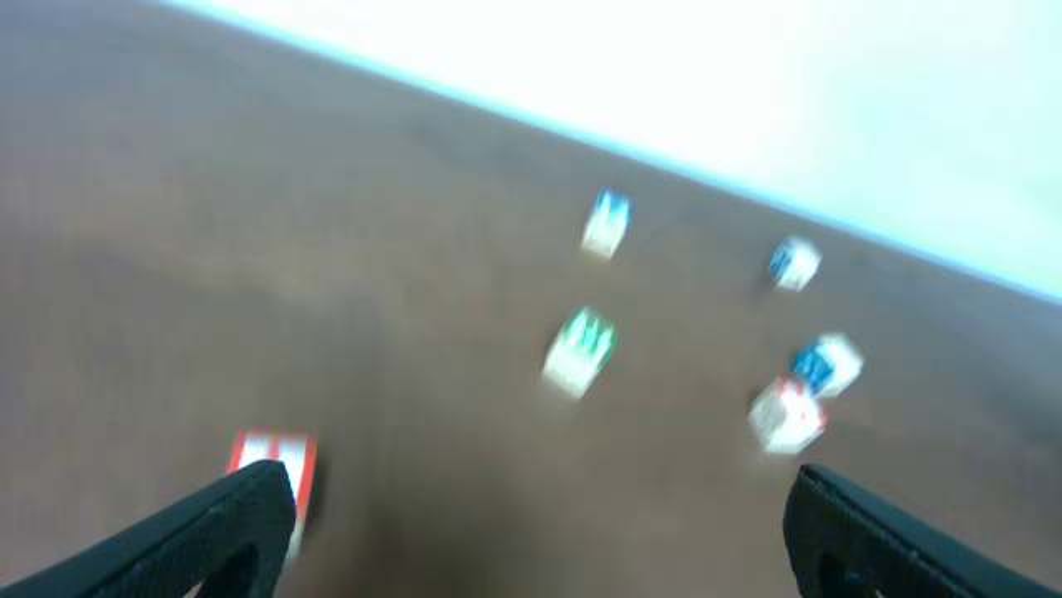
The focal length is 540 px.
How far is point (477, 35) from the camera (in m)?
0.553
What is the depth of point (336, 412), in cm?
26.6
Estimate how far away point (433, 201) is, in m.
0.422
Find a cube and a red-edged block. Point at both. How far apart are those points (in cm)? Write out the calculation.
Cube: at (798, 258), depth: about 52.2 cm
Red-edged block: at (282, 447), depth: about 21.3 cm
Offset across the image: about 37.0 cm
Depth offset = 52.2 - 21.3 = 30.9 cm
Total distance = sqrt(offset across the image^2 + depth offset^2) = sqrt(37.0^2 + 30.9^2) = 48.2 cm
